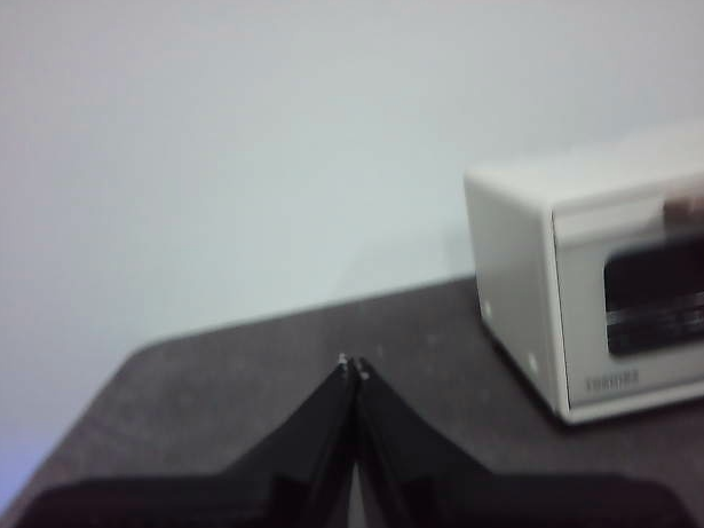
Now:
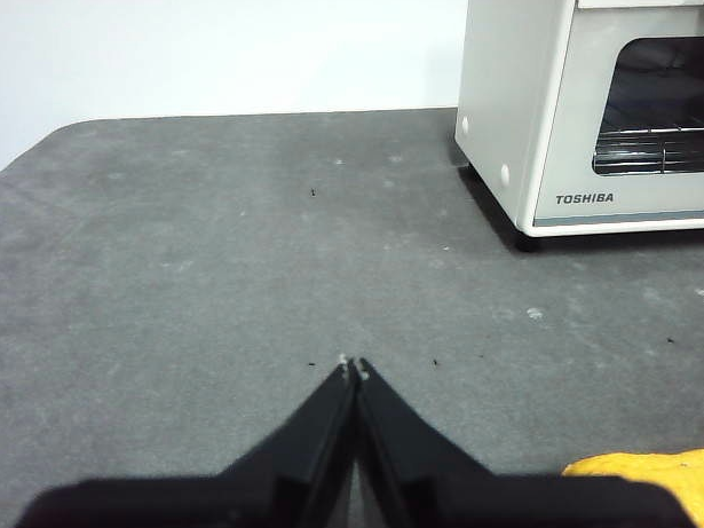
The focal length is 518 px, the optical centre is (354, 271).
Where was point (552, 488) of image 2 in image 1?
on the gripper
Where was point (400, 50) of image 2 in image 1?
[417, 236]
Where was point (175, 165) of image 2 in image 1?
[236, 378]
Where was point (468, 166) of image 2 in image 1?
[500, 343]
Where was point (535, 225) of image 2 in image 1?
[572, 409]
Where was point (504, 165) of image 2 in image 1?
[530, 354]
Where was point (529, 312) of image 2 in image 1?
hidden
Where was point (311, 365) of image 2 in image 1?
out of view
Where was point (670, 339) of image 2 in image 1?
out of view
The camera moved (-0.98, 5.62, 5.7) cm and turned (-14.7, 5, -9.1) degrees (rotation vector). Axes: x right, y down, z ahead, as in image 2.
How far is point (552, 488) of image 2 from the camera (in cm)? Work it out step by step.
In image 1: it moves with the camera, so can't triangulate
Depth ≈ 5.5 cm
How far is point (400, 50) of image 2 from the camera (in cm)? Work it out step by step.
In image 1: (417, 236)
Lens distortion: small
With the camera's turn undone = (417, 236) rotated by (14.7, -5, 9.1) degrees = (389, 106)
Disparity in y = 106 − 50 = 56 px
Pixels from centre = 106 − 271 = -165 px
Depth = (focal length × move down − pixels from centre × move ahead) / disparity = (518 × 5.62 − (-165) × 5.7) / 56 = (2911.16 − (-940.5)) / 56 = 3851.66 / 56 = 68.8 cm
